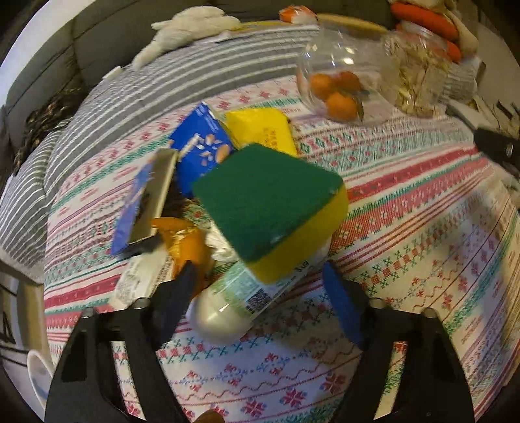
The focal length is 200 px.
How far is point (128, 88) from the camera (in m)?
0.24
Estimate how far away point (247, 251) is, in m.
0.08
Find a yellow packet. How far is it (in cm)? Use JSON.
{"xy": [260, 130], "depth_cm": 18.4}
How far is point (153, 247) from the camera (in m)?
0.14
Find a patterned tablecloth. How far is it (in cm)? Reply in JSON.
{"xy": [406, 211], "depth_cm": 14.1}
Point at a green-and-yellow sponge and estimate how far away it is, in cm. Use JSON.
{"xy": [270, 202], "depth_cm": 9.1}
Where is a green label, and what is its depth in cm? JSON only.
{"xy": [227, 306], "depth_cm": 9.7}
